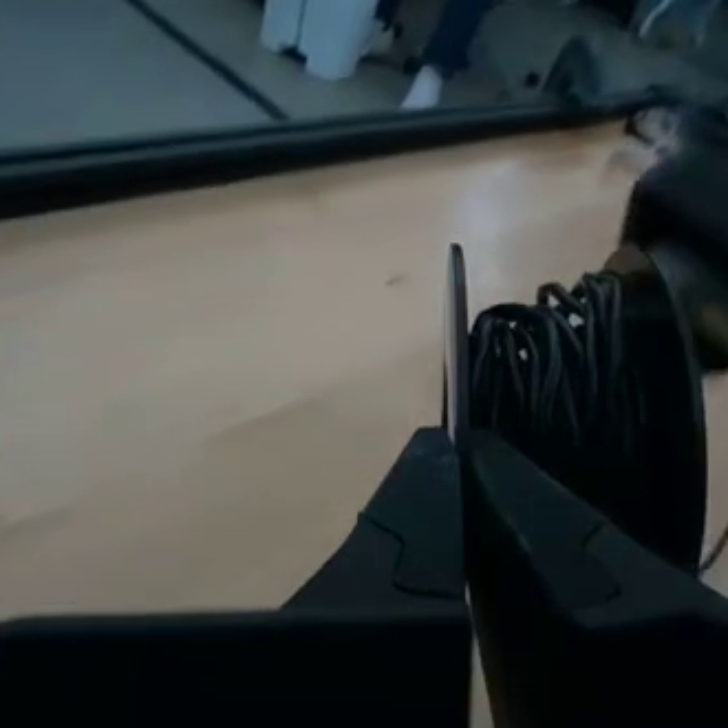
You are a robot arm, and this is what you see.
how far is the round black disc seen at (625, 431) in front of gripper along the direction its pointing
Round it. 2cm
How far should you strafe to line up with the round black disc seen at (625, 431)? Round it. Right 3cm
